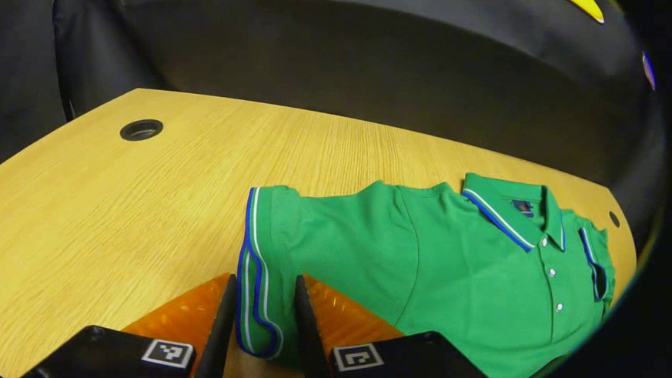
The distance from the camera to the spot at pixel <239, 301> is 0.135 meters.
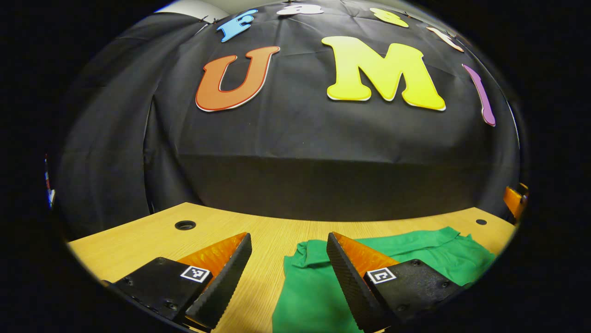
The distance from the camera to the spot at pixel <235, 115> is 0.330 meters.
